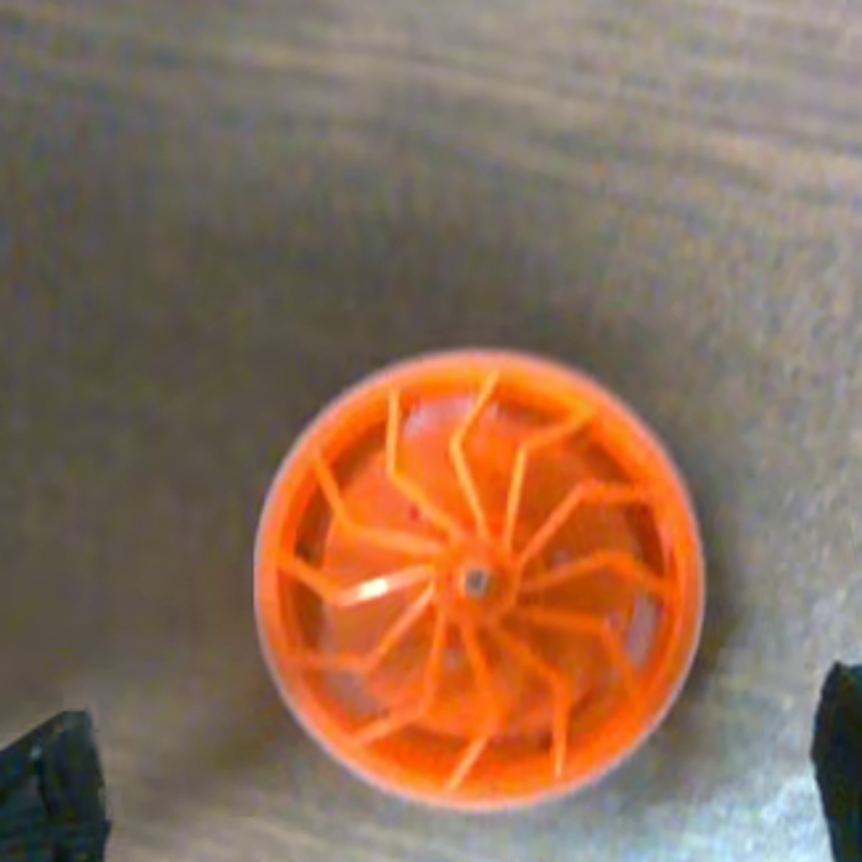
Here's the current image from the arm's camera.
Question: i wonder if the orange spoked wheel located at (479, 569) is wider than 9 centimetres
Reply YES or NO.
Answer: NO

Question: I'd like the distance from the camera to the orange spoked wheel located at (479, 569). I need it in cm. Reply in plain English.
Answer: It's about 9.2 centimetres away.

